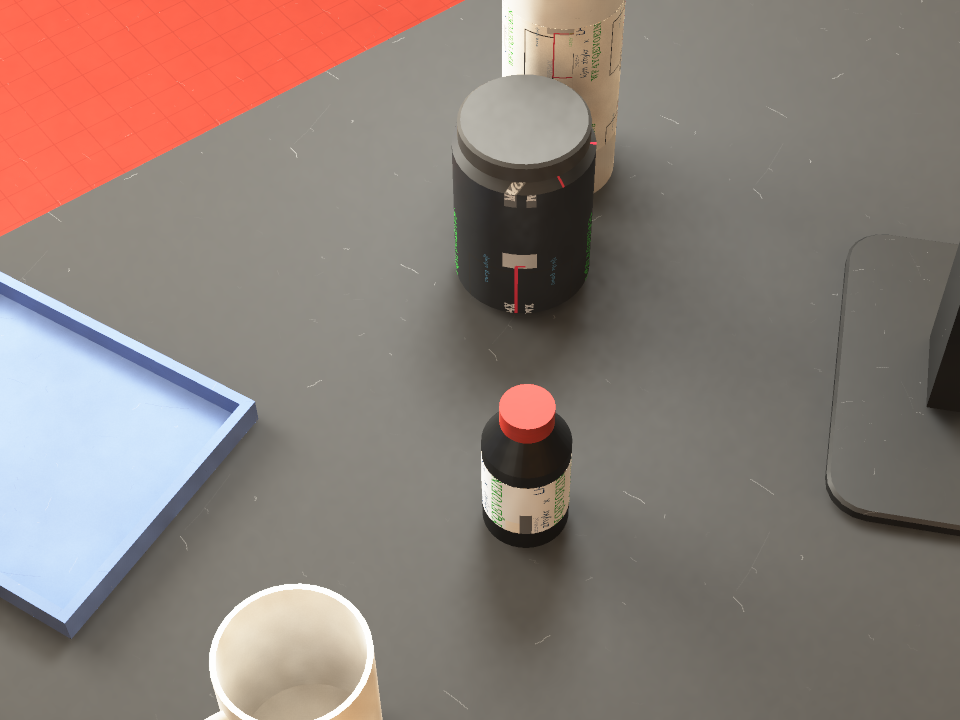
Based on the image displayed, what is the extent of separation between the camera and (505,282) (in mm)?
1049

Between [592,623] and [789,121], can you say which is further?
[789,121]

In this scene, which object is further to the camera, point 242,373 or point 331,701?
point 242,373

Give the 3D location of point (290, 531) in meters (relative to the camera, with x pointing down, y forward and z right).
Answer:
(0.099, 0.979, -0.109)

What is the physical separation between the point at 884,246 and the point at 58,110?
54.20 inches

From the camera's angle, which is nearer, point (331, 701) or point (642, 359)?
point (331, 701)

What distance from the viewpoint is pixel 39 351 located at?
3.474 ft

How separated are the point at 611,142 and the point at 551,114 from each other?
0.132m

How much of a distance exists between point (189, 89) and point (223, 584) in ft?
4.458

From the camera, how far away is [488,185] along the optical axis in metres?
0.989

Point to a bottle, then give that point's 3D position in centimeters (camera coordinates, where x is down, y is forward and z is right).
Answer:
[526,468], at (5.8, 91.3, 2.5)

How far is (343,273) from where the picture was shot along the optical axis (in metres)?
1.100

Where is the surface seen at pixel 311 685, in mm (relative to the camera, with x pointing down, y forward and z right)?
(175, 914, -90)

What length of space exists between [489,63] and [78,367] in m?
0.376

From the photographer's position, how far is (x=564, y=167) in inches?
38.69

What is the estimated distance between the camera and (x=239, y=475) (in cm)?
100.4

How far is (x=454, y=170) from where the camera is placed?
1.015 meters

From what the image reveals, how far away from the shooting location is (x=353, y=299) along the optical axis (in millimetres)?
1086
